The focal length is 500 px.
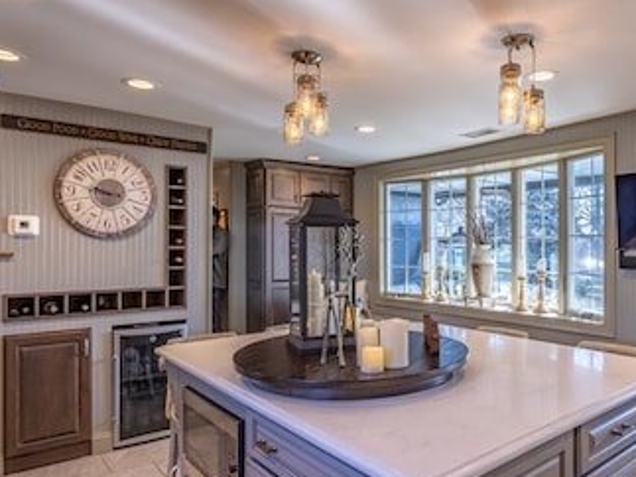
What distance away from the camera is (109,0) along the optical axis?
2127 millimetres

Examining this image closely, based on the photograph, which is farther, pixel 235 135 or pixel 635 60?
pixel 235 135

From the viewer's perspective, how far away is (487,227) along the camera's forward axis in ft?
14.8

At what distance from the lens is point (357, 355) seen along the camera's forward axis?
1849mm

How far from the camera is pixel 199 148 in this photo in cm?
417

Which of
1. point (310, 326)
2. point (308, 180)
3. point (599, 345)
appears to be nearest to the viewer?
point (310, 326)

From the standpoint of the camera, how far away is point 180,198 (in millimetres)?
4143

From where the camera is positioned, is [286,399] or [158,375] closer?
[286,399]

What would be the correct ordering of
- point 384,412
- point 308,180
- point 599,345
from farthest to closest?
point 308,180
point 599,345
point 384,412

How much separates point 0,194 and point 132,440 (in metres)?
1.88

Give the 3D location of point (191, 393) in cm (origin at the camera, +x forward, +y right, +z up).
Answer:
(214, -49, -64)

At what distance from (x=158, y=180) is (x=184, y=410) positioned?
221 centimetres

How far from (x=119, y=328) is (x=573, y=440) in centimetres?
329

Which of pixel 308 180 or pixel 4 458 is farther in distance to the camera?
pixel 308 180

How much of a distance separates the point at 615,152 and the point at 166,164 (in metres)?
3.34

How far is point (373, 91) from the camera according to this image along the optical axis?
9.97 ft

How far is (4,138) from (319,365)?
112 inches

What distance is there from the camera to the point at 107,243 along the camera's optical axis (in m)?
3.87

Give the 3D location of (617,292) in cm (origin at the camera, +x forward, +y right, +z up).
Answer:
(334, 221, -40)

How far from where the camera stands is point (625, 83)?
2698 millimetres

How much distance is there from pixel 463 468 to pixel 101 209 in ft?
11.1

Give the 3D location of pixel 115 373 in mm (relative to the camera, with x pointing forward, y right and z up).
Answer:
(3807, -1378, -972)

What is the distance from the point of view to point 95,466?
3.53m
